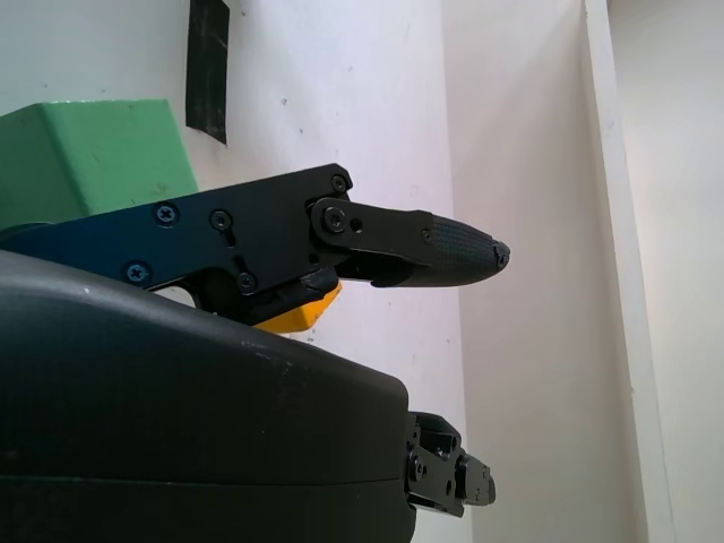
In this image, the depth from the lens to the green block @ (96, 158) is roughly 12.7 cm.
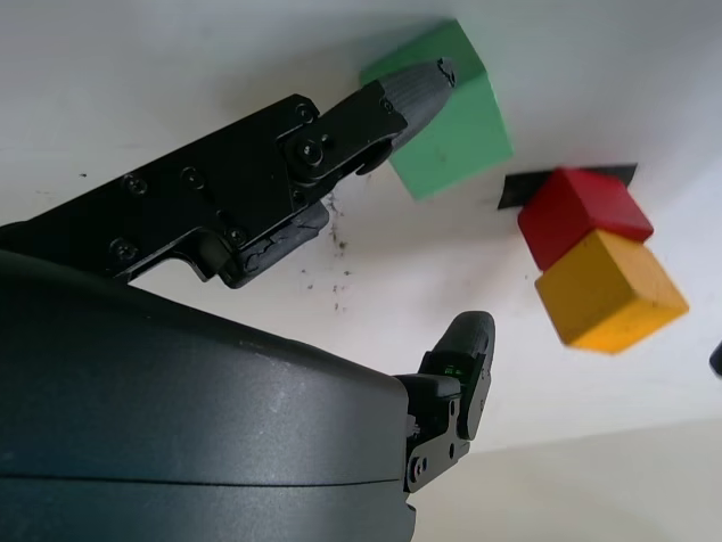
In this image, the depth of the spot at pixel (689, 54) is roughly 21.5 cm.
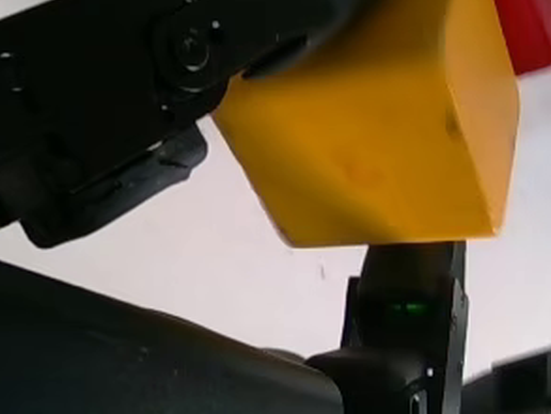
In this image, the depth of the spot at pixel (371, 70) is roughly 12.6 cm.
